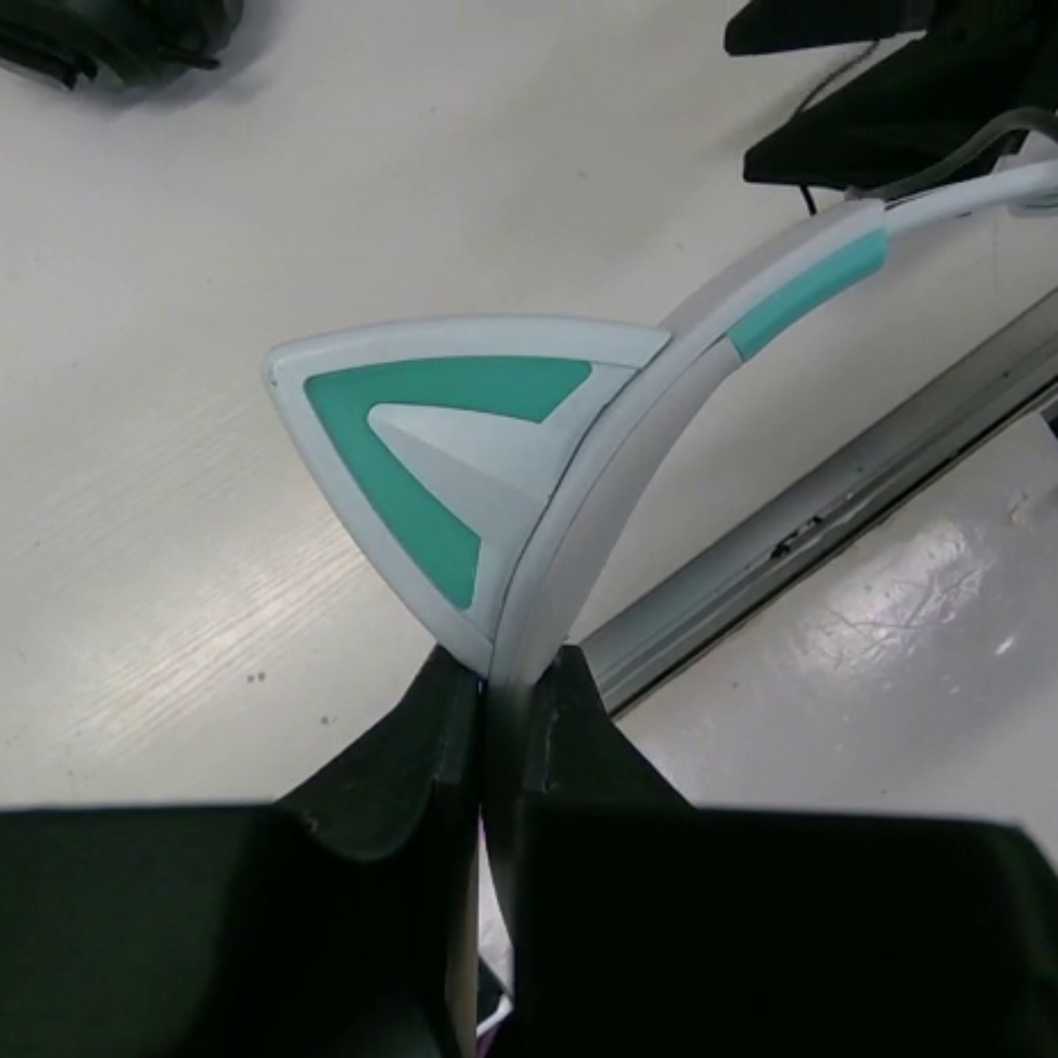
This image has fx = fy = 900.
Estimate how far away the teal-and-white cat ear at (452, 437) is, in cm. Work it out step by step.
Physical size: about 3.9 cm
Edge pixels: (285, 347), (552, 491)
Size in pixels = sqrt((552 - 285)^2 + (491 - 347)^2) = 303 px
Distance = focal length * physical size / size in pixels = 900 * 3.9 / 303 = 11.6 cm
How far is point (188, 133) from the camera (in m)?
0.444
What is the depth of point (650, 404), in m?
0.114
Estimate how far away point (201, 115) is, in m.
0.444
